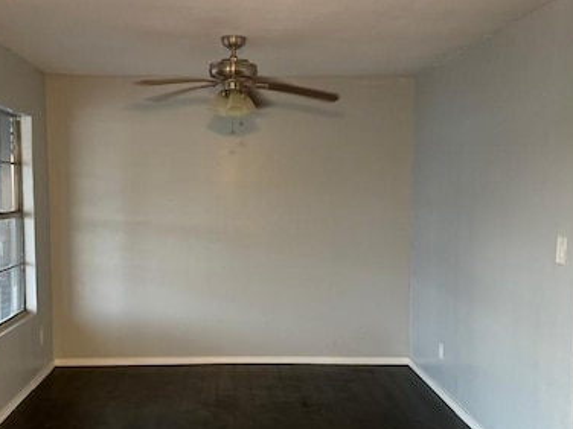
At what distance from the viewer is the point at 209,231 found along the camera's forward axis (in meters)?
5.11

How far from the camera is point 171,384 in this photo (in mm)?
4568

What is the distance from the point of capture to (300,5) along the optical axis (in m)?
3.00

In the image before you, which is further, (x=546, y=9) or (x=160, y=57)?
(x=160, y=57)

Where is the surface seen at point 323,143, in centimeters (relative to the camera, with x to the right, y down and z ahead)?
(30, -58, 514)

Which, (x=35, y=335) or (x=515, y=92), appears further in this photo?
(x=35, y=335)

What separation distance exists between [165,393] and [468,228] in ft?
7.88

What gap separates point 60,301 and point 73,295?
0.12m

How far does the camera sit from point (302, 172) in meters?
5.14

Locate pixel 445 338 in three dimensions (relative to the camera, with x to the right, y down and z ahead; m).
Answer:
(1.13, 0.89, 4.41)

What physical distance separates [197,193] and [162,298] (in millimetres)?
936

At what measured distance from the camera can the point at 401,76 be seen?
5131 millimetres

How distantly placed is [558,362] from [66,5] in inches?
113

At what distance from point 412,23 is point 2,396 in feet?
11.0

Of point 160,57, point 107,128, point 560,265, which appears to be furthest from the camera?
point 107,128

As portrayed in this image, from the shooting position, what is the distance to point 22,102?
4274 millimetres

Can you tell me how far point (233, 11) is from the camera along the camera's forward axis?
3.08 m

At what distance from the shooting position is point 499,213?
3.52m

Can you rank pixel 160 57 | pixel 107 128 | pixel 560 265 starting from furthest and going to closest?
pixel 107 128, pixel 160 57, pixel 560 265

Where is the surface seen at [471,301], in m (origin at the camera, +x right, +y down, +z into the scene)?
(1.17, 0.56, 3.94)

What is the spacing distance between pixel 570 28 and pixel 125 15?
2111 millimetres

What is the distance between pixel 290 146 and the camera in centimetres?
512

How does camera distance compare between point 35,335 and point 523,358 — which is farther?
point 35,335
